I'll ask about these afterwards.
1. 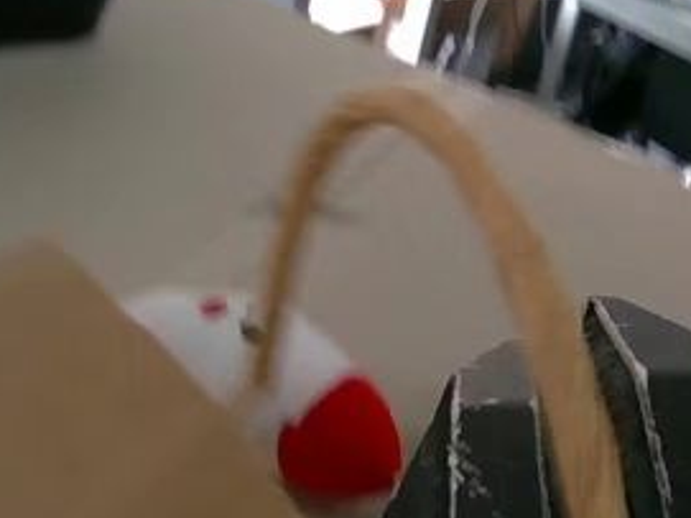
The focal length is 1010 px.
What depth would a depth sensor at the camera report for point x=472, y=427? 71 mm
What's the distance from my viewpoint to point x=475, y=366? 78 mm
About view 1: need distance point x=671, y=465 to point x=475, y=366 19 mm
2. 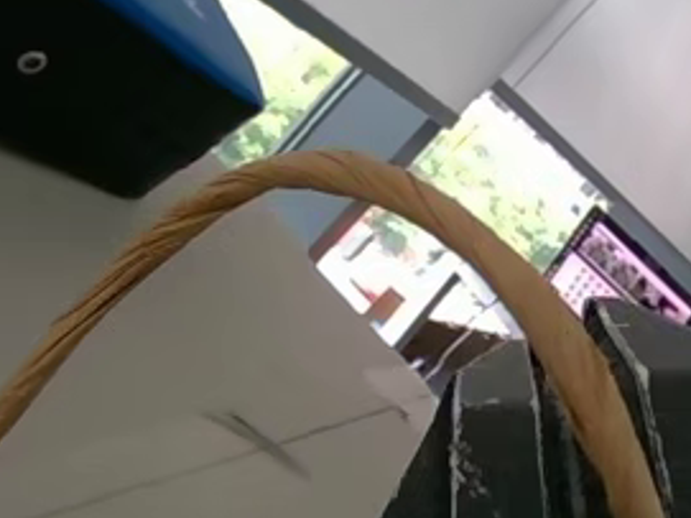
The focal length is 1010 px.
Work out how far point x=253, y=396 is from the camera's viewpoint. 526 mm
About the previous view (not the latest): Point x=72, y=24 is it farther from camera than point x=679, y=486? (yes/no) yes
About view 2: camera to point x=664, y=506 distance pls 60 mm
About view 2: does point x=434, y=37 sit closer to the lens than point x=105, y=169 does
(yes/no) no
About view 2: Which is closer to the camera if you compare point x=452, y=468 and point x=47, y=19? point x=452, y=468
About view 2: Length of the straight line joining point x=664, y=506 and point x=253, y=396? 474 mm
